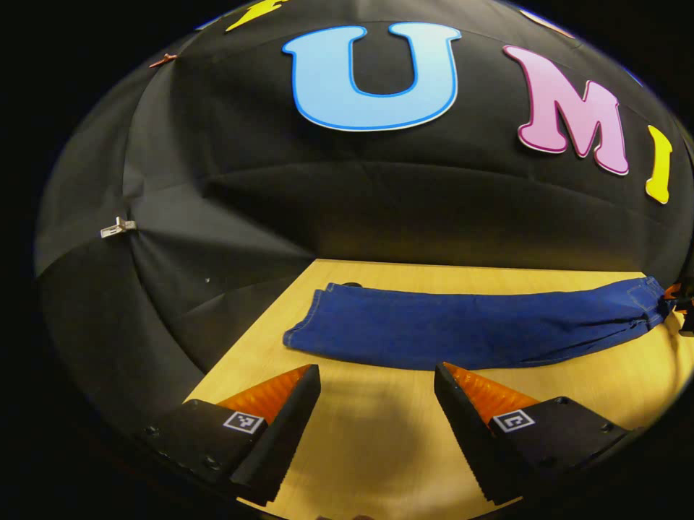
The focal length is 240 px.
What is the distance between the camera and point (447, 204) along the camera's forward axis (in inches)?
16.24

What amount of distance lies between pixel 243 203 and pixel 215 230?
11.9 centimetres

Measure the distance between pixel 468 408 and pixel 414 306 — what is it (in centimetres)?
30.5

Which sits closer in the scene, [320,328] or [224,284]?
[320,328]

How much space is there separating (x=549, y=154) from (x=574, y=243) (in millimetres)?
262

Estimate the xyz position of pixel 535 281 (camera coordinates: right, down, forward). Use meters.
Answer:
(0.428, 0.054, 0.400)

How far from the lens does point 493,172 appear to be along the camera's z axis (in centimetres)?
34.2

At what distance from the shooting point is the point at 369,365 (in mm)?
273

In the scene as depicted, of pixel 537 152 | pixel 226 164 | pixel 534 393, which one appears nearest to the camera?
pixel 534 393

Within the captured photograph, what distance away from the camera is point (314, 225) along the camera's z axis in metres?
0.525

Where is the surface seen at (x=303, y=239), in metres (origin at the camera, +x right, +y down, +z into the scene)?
(-0.107, -0.057, 0.561)

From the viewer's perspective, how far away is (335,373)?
266mm

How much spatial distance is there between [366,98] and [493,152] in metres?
0.261

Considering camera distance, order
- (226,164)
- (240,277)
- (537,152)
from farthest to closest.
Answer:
(240,277), (226,164), (537,152)

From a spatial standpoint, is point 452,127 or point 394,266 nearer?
point 452,127

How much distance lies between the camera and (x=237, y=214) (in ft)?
1.762

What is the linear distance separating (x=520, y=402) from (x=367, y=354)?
23.7 centimetres

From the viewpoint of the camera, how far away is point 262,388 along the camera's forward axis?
10.5cm

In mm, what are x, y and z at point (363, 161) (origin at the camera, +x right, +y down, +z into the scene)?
(26, -211, 399)

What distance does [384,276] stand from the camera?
19.97 inches

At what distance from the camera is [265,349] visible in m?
0.319

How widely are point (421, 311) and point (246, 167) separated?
1.639 ft

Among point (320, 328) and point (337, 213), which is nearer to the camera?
point (320, 328)
